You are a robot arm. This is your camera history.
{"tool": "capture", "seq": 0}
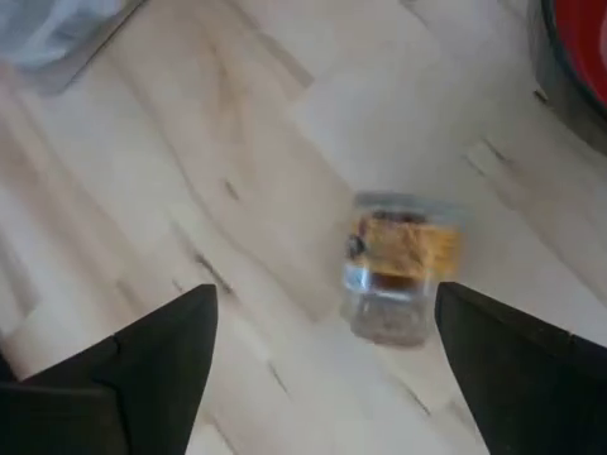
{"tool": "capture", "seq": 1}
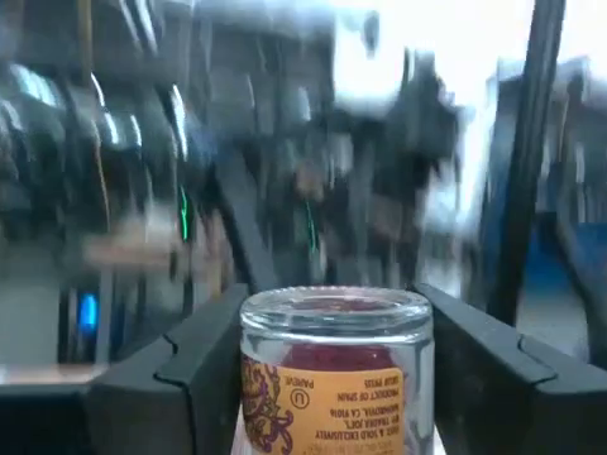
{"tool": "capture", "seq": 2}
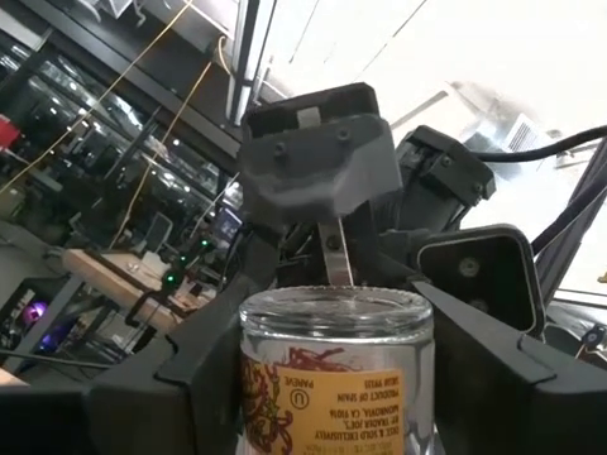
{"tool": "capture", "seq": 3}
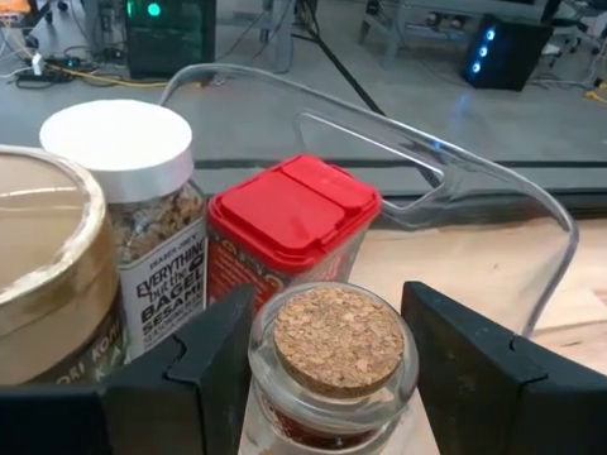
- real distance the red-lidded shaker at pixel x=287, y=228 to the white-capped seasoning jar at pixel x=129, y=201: 5.7 cm
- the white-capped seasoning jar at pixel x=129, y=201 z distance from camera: 12.3 cm
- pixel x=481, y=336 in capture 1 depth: 7.5 cm
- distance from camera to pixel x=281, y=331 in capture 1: 7.9 cm
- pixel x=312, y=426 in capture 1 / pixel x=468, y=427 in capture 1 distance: 3.1 cm
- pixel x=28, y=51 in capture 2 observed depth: 412.0 cm
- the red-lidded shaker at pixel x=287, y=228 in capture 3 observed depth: 15.4 cm
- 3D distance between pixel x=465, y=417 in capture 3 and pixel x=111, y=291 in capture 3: 9.1 cm
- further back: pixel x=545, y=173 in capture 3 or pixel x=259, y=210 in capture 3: pixel x=545, y=173 in capture 3
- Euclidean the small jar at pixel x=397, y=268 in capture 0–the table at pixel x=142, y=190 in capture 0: 14.5 cm
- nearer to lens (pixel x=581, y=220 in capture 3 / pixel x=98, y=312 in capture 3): pixel x=98, y=312 in capture 3
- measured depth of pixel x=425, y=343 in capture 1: 8.0 cm
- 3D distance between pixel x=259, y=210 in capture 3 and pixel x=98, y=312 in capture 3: 7.1 cm
